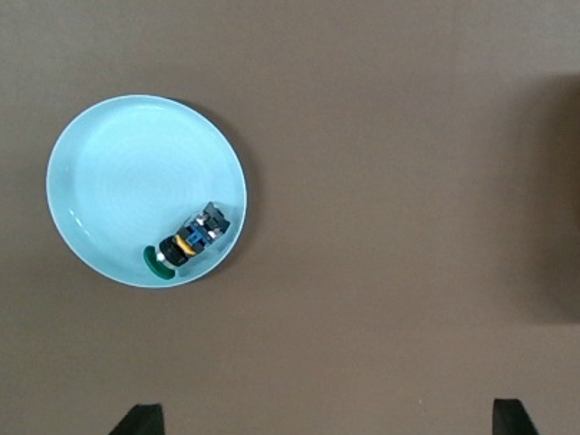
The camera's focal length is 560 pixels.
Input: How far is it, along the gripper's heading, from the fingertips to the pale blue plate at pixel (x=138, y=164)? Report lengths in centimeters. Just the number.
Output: 37.1
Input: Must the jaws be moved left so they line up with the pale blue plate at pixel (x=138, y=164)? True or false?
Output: True
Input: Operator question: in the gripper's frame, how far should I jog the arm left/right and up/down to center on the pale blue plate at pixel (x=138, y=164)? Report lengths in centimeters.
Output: 20.9 to the left, then 6.7 up
